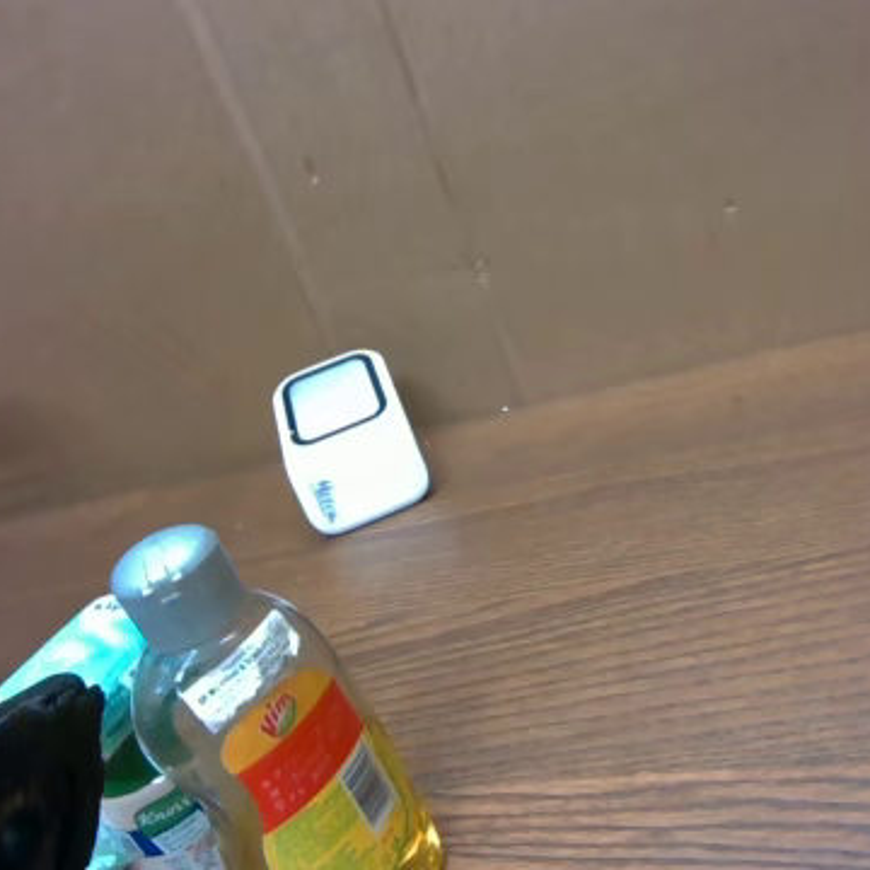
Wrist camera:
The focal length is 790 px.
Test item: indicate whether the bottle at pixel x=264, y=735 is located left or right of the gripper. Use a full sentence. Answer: Compared with the jaws, the bottle at pixel x=264, y=735 is off to the left.
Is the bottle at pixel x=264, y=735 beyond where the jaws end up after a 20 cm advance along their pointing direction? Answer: no
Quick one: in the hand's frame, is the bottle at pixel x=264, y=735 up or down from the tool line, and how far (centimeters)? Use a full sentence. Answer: The vertical component of the bottle at pixel x=264, y=735's offset from the gripper axis, in the wrist image, is 10.4 cm down.
